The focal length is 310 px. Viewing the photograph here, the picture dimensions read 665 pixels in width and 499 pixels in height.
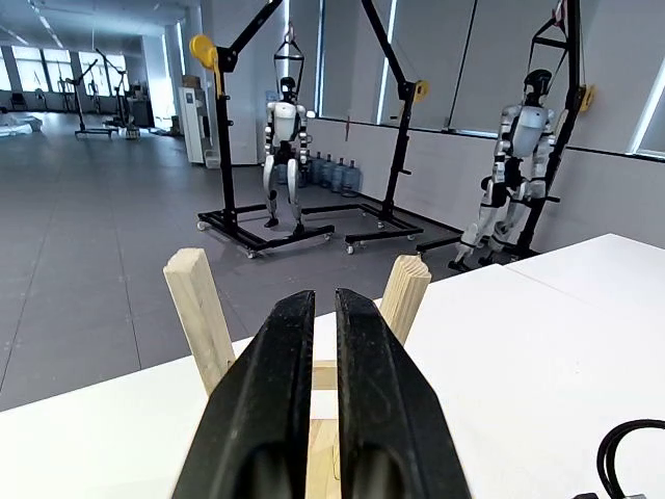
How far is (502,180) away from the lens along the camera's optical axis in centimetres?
187.5

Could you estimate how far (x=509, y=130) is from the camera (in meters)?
1.766

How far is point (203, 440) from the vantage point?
5.3 cm

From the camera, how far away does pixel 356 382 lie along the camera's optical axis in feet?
0.193

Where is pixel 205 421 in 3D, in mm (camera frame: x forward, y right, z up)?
(56, -22, -26)

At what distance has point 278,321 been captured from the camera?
2.86 inches

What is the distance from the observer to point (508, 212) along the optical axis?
2057mm

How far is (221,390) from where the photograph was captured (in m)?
0.059

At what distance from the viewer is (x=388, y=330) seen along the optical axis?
71 mm

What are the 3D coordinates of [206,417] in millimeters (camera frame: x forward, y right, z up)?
(56, -22, -26)

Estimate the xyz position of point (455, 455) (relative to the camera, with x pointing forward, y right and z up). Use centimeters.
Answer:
(5.2, 2.0, -3.0)

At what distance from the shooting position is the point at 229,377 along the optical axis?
0.061 meters
